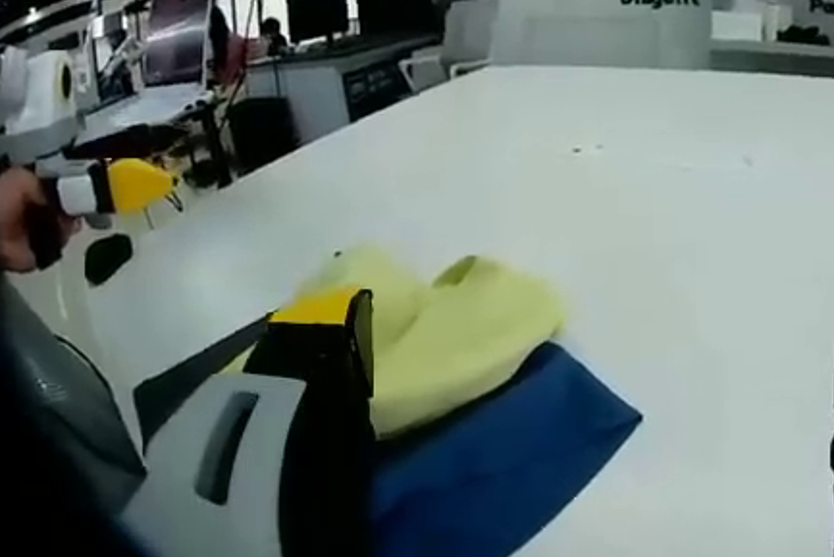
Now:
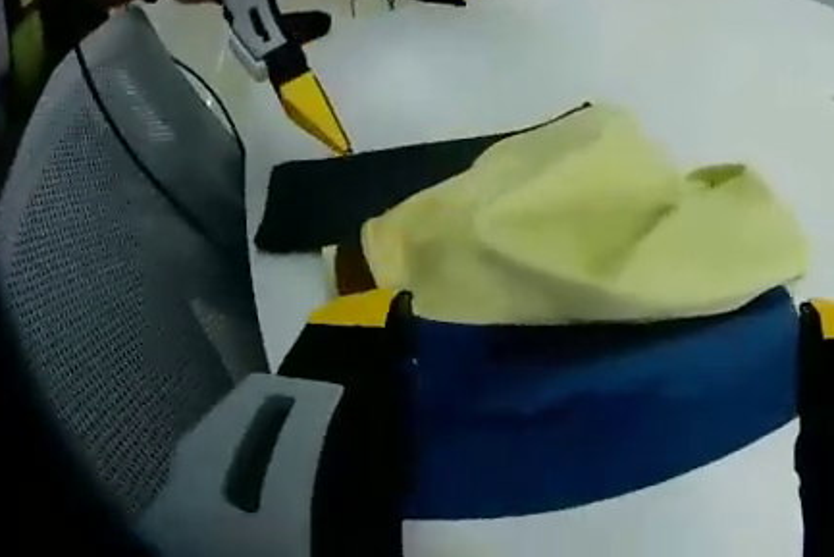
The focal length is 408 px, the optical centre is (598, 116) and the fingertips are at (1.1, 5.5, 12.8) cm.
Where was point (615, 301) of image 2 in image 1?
[386, 413]
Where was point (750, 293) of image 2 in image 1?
[516, 359]
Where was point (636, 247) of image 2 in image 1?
[389, 359]
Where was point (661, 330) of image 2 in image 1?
[454, 419]
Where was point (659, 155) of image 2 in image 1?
[404, 274]
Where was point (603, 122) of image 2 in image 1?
[347, 265]
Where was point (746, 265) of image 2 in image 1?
[499, 337]
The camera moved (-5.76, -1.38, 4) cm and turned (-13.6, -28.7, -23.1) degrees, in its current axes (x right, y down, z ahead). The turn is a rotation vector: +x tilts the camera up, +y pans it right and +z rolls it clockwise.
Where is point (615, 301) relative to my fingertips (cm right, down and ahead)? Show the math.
Same point in image 1: (386, 413)
Lens distortion: too large to triangulate
Estimated depth: about 15.1 cm
Right of the camera: about 0.7 cm
Down from the camera: about 7.4 cm
From the fingertips = (right, down, depth) - fingertips = (0.7, 7.4, 15.1) - (1.1, 5.5, 12.8) = (-0.4, 1.9, 2.3) cm
If I closed now, would that point be between the fingertips? no
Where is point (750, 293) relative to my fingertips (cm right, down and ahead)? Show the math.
Same point in image 1: (516, 359)
Lens distortion: too large to triangulate
Estimated depth: about 18.0 cm
Right of the camera: about 7.6 cm
Down from the camera: about 8.9 cm
From the fingertips = (right, down, depth) - fingertips = (7.6, 8.9, 18.0) - (1.1, 5.5, 12.8) = (6.5, 3.4, 5.2) cm
If I closed now, would that point be between the fingertips? no
